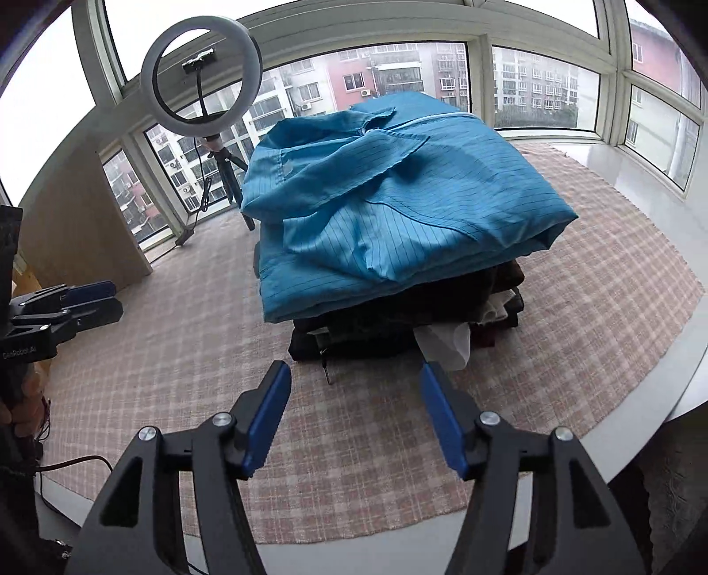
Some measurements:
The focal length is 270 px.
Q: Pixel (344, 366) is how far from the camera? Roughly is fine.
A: From the lens, pixel (344, 366) is about 12 inches away.
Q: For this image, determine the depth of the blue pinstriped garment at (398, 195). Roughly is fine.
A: The distance between the lens and the blue pinstriped garment at (398, 195) is 7 inches.
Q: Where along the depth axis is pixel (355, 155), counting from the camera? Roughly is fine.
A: Pixel (355, 155) has a depth from the camera of 8 inches.
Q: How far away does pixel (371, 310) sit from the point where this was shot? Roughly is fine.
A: Pixel (371, 310) has a depth from the camera of 9 inches.
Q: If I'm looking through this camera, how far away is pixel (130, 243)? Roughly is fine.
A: In camera coordinates, pixel (130, 243) has a depth of 20 inches.
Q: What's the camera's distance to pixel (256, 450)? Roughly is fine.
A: The estimated depth of pixel (256, 450) from the camera is 3 inches.
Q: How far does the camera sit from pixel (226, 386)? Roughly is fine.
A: The distance from the camera to pixel (226, 386) is 13 inches.
